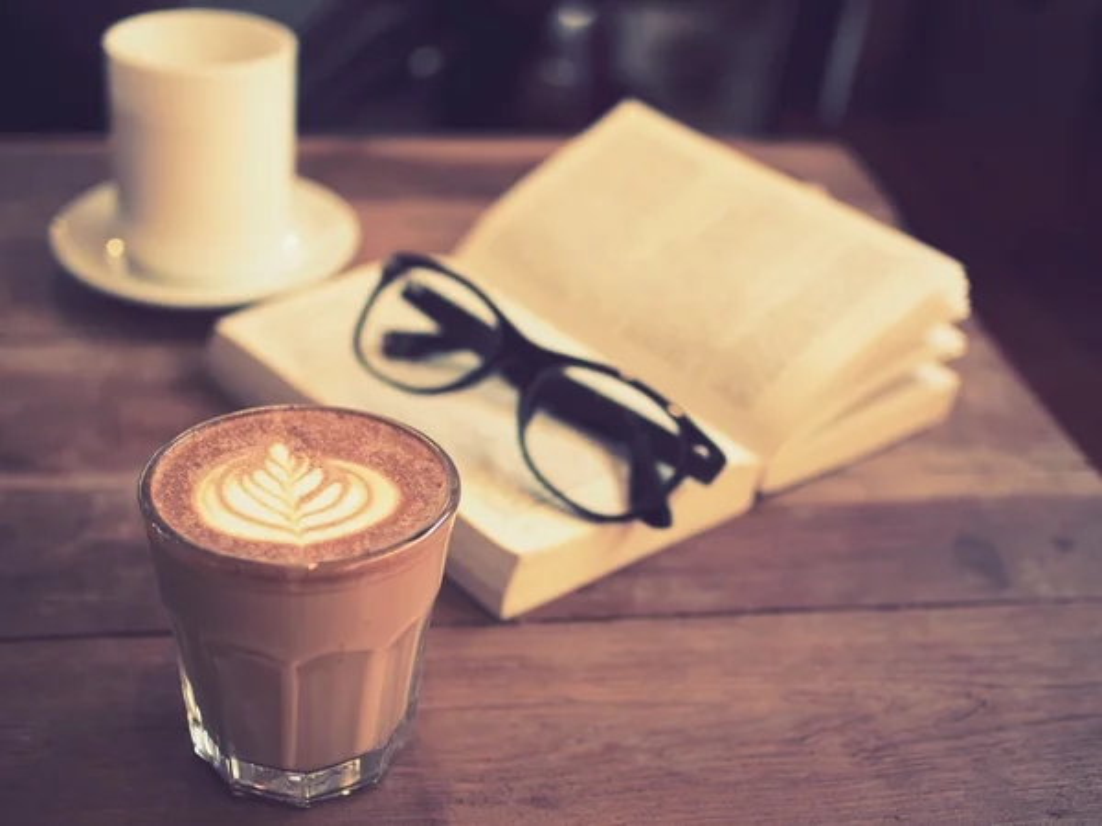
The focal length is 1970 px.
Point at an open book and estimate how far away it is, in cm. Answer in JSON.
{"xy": [656, 311], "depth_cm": 72.0}
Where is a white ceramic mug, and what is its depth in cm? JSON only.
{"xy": [202, 142], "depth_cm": 72.5}
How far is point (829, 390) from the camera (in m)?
0.678
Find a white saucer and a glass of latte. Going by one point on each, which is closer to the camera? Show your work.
White saucer: at (134, 285), depth ≈ 74.2 cm
Glass of latte: at (300, 590), depth ≈ 50.7 cm
Compare the depths: 50.7 < 74.2
Closer: glass of latte
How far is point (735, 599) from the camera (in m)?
0.630
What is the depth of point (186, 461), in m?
0.533
